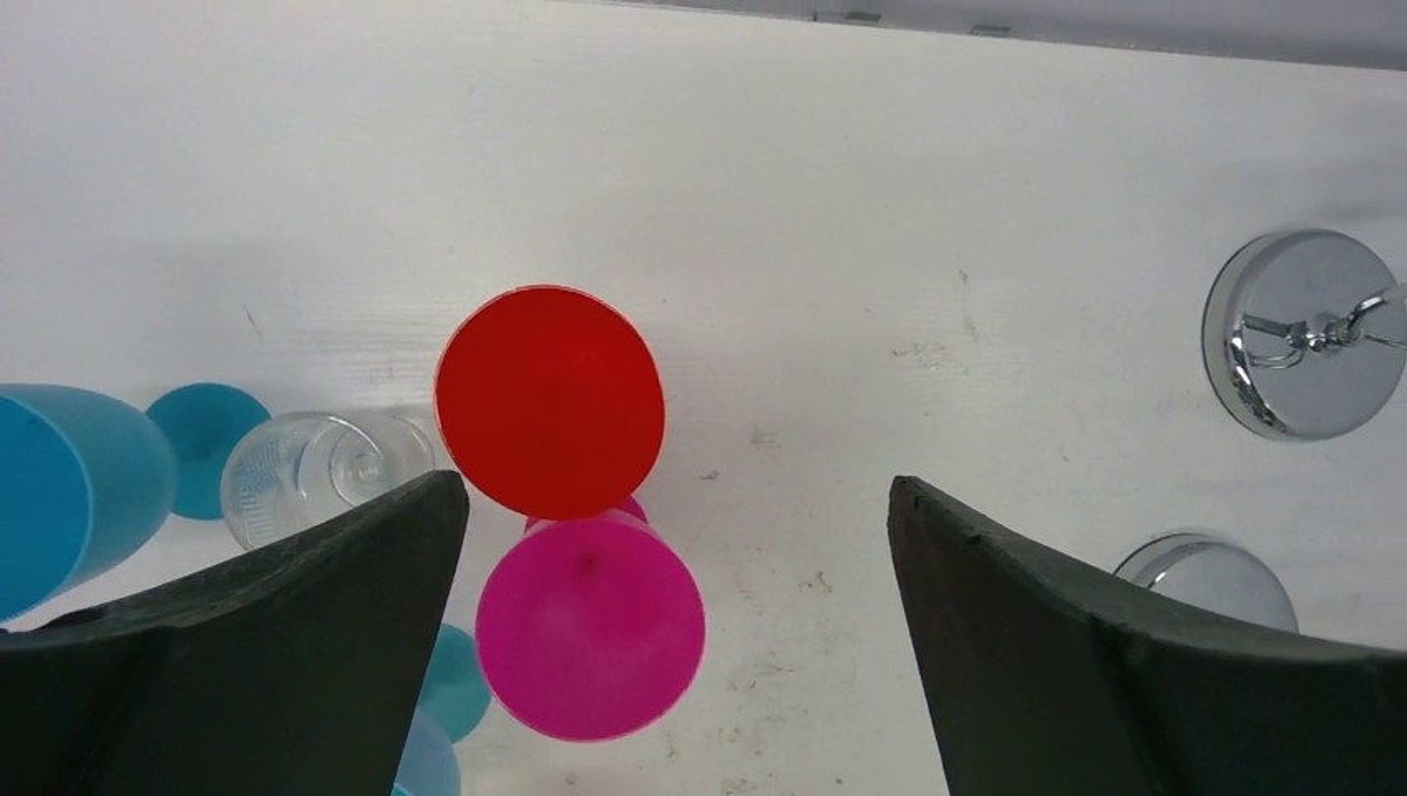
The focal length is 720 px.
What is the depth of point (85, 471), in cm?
23.4
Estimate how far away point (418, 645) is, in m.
0.13
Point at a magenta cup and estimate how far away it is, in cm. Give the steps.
Position in the image: (588, 629)
Opposite edges: (479, 644), (703, 607)
Span in the image = sqrt((703 - 479)^2 + (644 - 607)^2) = 227 px
Actual span: about 8.2 cm
Distance = focal length * actual span / span in the image = 720 * 8.2 / 227 = 26.0 cm
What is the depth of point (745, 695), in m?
0.44
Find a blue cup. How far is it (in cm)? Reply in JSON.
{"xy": [90, 460], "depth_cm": 23.8}
